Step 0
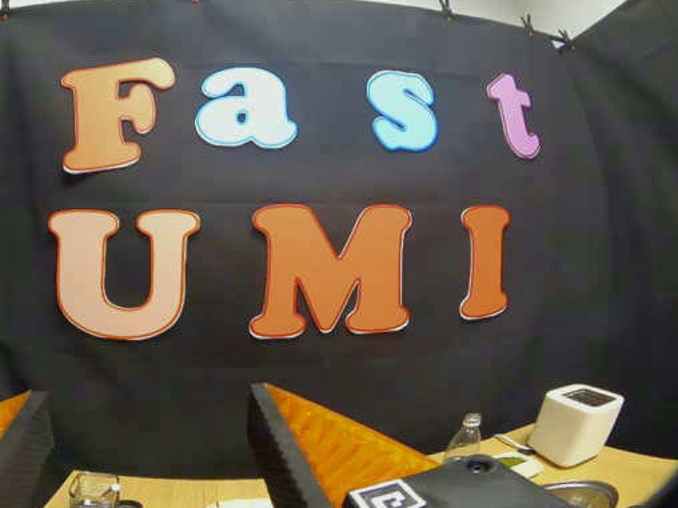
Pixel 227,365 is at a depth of 84.3 centimetres.
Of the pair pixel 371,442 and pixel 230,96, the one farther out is pixel 230,96.
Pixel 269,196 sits 90.0 centimetres from the camera.
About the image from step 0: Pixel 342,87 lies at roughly 100.2 centimetres from the camera.
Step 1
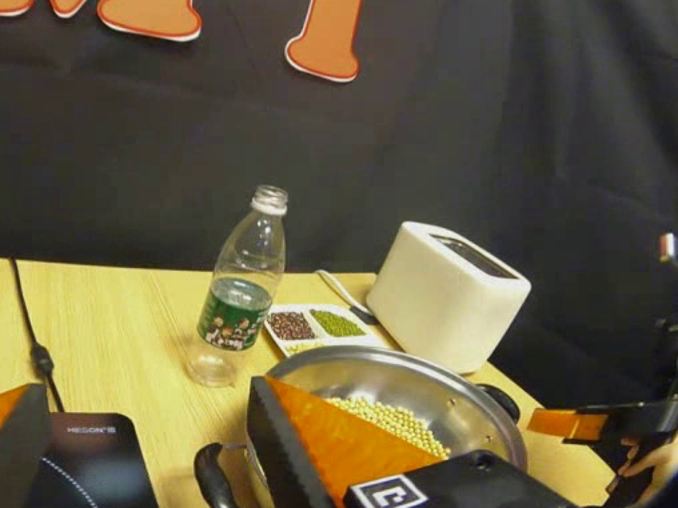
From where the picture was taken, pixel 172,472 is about 27.8 centimetres away.
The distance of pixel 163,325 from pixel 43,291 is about 15.6 centimetres.
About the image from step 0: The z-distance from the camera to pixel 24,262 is 71.9 centimetres.
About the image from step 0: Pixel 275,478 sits 11.1 centimetres from the camera.
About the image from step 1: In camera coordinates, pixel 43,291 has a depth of 41.4 centimetres.
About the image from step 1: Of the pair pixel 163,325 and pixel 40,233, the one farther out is pixel 40,233.
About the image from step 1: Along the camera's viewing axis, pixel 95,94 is 48.4 centimetres out.
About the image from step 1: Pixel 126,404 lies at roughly 32.4 centimetres from the camera.
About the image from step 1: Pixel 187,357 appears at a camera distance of 42.4 centimetres.
